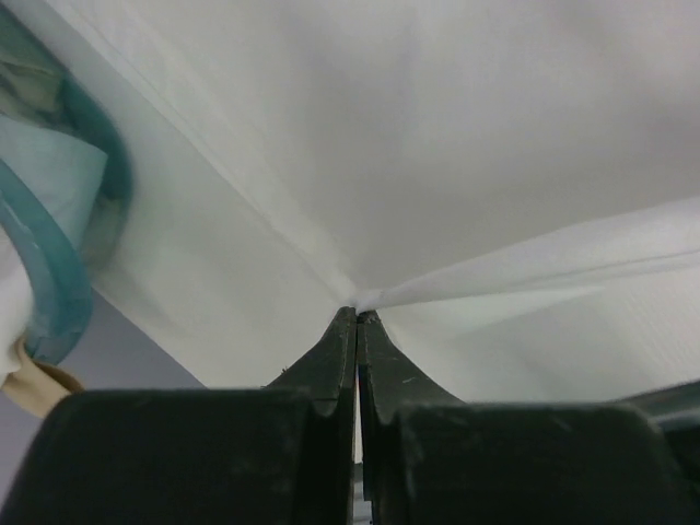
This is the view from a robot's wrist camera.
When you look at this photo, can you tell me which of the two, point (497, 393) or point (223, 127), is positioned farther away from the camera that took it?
point (497, 393)
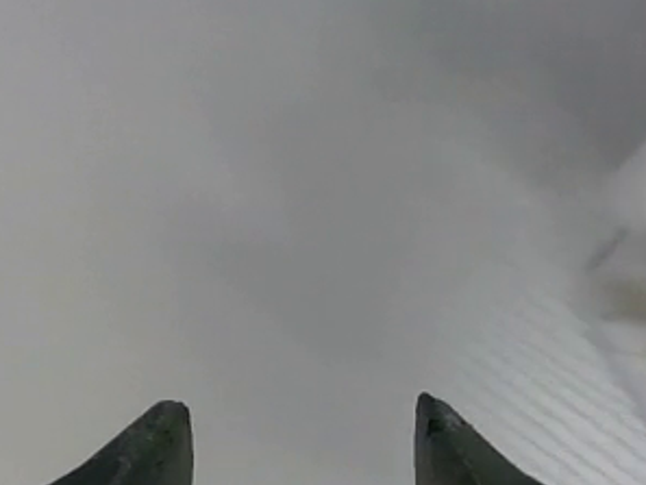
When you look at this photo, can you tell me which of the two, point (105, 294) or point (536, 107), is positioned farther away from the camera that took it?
point (105, 294)
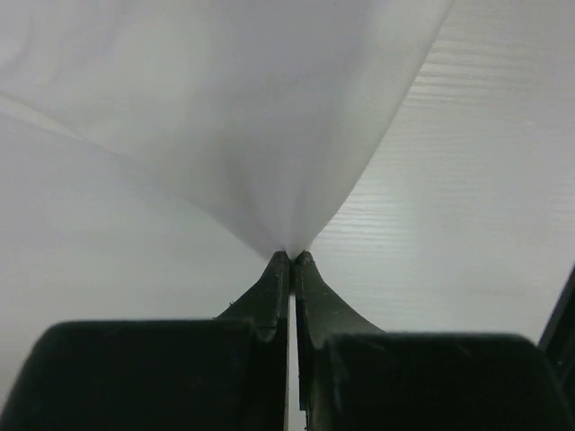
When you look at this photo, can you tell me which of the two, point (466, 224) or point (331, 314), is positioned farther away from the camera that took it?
point (466, 224)
